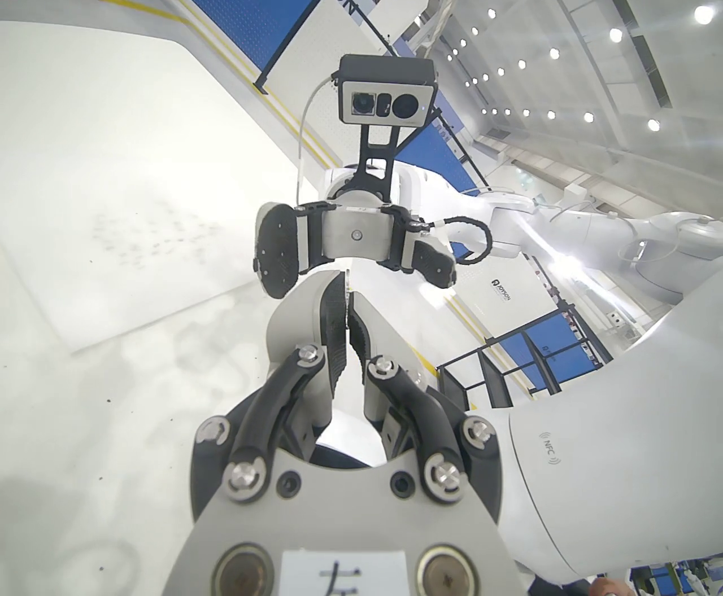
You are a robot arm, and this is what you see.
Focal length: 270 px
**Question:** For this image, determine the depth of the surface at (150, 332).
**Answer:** 9.4 inches.

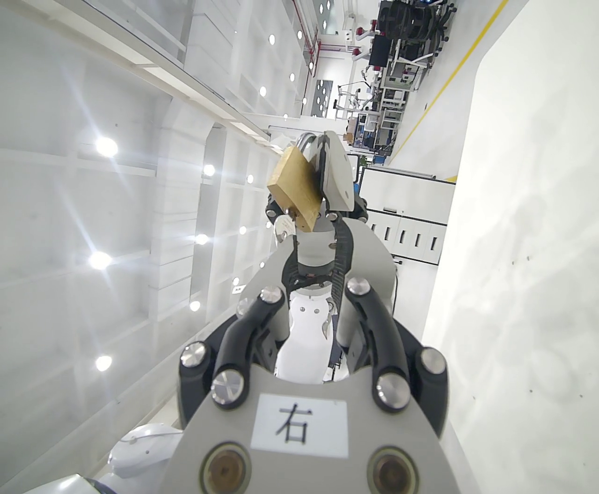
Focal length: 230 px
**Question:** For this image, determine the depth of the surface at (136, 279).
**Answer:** 157.2 inches.

